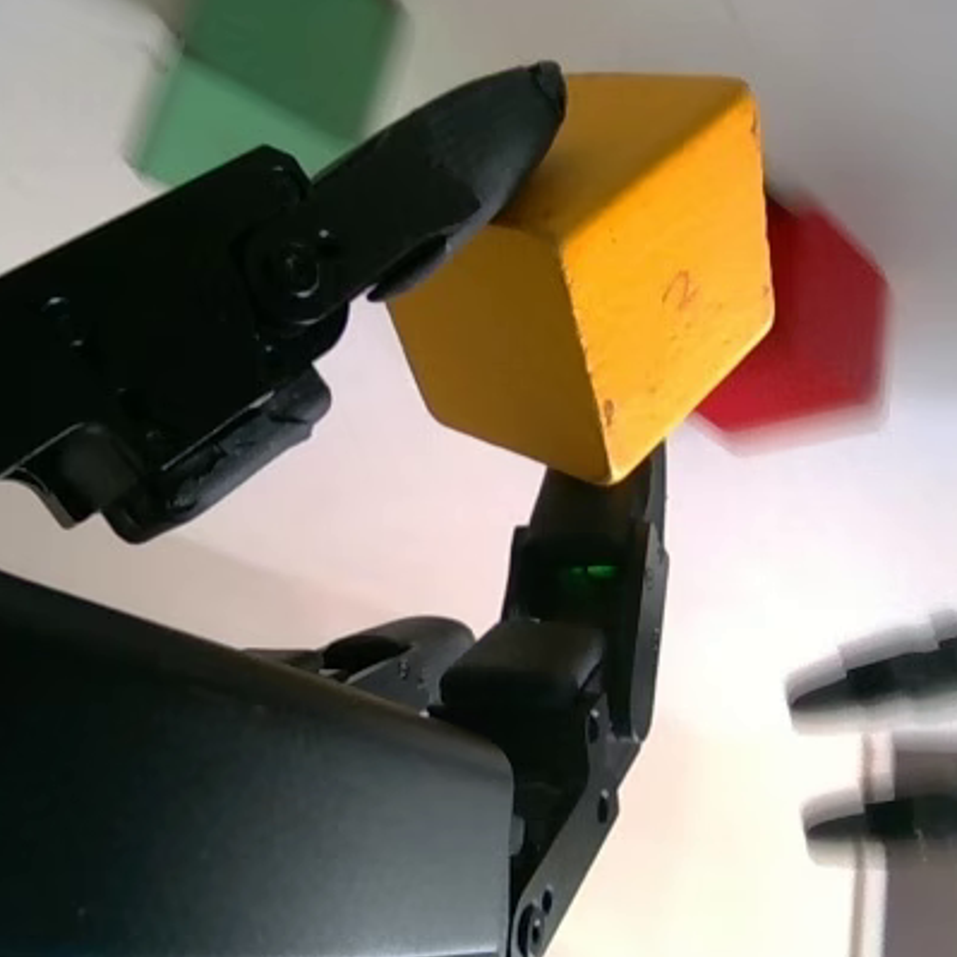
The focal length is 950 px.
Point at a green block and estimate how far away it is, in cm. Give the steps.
Pixel: (277, 53)
Edge pixels: (172, 37), (370, 117)
Apparent span = sqrt((370 - 172)^2 + (117 - 37)^2) = 214 px
True span ≈ 4.5 cm
Distance from the camera = focal length * true span / apparent span = 950 * 4.5 / 214 = 20.0 cm
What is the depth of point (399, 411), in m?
0.439
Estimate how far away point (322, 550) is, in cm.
68.5
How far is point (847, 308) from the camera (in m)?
0.260
